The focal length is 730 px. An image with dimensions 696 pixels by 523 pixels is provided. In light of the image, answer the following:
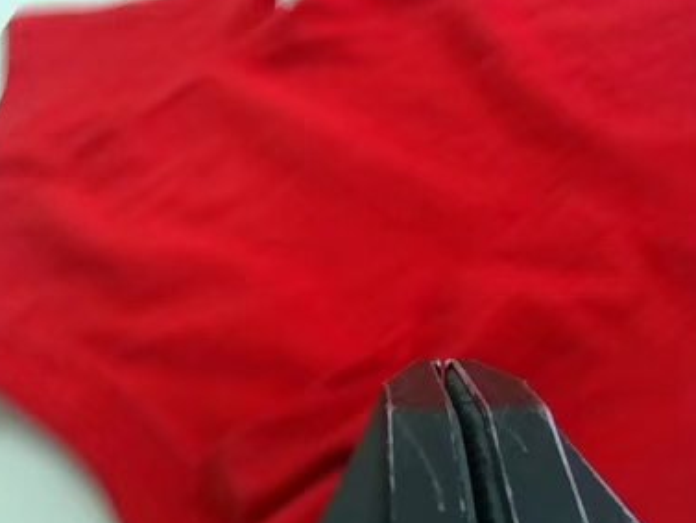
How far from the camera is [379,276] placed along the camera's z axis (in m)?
0.186

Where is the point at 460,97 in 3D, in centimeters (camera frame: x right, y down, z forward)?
(3.6, -5.3, 24.0)

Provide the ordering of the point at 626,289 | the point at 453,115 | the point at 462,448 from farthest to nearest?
the point at 453,115 → the point at 626,289 → the point at 462,448

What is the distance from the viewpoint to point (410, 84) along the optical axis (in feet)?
0.815

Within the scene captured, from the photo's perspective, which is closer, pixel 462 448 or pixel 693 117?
pixel 462 448

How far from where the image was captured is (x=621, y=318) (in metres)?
0.166

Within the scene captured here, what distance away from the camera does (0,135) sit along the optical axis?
0.817 feet

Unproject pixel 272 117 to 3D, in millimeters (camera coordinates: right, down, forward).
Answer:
(-25, -47, 244)

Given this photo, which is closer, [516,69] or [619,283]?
[619,283]

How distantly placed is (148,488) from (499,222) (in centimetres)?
10.9

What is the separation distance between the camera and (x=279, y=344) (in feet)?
0.570

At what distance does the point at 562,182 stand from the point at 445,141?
4.0cm

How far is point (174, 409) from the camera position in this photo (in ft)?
0.550

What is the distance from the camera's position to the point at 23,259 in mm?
210

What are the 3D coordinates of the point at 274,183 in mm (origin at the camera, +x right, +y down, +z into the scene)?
(-22, -23, 222)

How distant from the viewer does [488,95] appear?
238 millimetres

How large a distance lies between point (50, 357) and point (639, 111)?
182 mm

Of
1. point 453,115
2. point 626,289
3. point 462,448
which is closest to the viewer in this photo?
point 462,448

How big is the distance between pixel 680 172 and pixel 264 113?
5.09 inches

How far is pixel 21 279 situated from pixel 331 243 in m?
0.088

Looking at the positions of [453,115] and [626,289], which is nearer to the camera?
[626,289]

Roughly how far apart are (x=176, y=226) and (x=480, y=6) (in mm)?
136

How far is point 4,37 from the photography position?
0.960 ft
